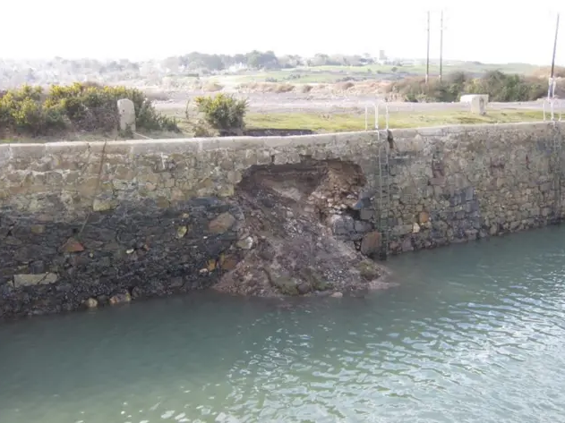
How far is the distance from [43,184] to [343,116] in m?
13.8

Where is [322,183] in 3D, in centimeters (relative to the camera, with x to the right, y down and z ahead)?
(101, -70, 1617)

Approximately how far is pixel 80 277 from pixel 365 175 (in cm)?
744

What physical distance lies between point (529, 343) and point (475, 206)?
24.6ft

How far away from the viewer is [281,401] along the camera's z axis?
379 inches

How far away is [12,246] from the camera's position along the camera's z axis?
12059 mm

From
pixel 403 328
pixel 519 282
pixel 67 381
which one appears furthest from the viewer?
pixel 519 282

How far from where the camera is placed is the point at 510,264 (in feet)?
53.7

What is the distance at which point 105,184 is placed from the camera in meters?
12.8

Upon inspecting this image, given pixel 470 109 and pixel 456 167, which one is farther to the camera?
pixel 470 109

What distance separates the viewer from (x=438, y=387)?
32.7ft

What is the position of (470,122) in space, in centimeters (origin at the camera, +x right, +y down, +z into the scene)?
(695, -328, 2374)

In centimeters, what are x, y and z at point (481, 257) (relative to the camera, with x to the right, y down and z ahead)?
(524, 120, 1693)

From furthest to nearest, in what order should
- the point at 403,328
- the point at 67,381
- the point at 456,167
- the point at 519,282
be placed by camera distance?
1. the point at 456,167
2. the point at 519,282
3. the point at 403,328
4. the point at 67,381

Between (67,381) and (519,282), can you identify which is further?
(519,282)

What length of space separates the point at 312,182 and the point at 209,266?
3.67 m

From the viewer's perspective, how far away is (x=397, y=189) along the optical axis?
16.8 meters

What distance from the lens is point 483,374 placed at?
10385mm

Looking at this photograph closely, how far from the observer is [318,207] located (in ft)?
52.2

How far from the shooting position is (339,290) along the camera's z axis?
14.0 meters

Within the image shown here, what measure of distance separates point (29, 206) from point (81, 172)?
3.82 feet

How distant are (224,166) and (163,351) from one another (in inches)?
179

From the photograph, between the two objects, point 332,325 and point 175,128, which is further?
point 175,128
